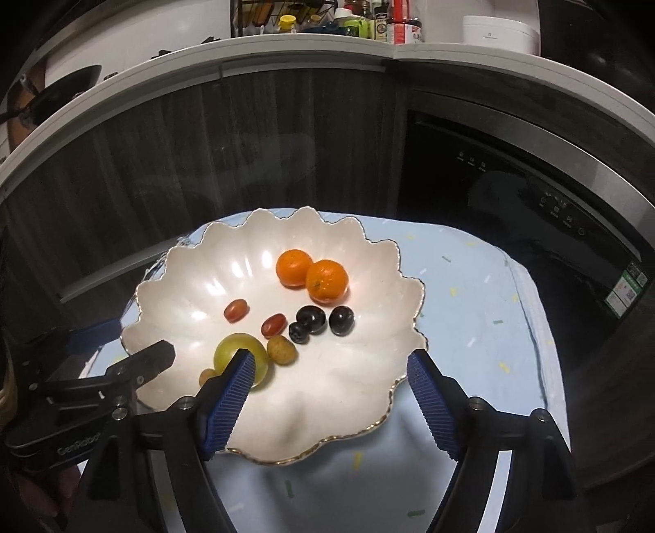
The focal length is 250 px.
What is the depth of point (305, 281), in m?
0.289
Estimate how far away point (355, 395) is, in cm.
19.2
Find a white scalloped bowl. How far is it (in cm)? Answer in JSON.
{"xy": [335, 393], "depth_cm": 20.3}
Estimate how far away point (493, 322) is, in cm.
25.5
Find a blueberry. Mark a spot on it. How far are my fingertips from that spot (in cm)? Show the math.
Where the fingertips would meet: pixel (333, 351), depth ≈ 12.9 cm
Blueberry: pixel (310, 315), depth ≈ 24.2 cm
Forward = object depth - fingertip depth = 24.2 - 12.9 = 11.3 cm
Right of the fingertips ≈ -2.1 cm
Down from the fingertips ≈ -0.4 cm
Distance = sqrt(forward^2 + right^2 + down^2) = sqrt(11.3^2 + (-2.1)^2 + (-0.4)^2) = 11.5 cm
